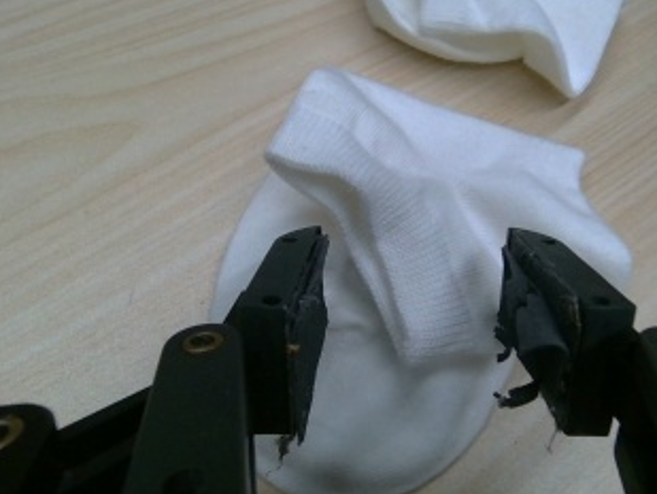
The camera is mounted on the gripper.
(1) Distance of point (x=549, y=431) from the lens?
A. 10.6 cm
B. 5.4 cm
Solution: A
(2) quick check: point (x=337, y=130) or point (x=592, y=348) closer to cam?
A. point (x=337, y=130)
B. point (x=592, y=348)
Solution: B
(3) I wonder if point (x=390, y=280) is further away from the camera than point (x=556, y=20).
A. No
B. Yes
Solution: A
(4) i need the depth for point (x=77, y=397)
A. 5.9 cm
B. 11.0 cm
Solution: B
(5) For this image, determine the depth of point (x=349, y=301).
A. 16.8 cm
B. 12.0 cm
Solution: B
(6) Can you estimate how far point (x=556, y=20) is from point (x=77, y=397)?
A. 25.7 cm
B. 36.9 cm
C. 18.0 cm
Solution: C
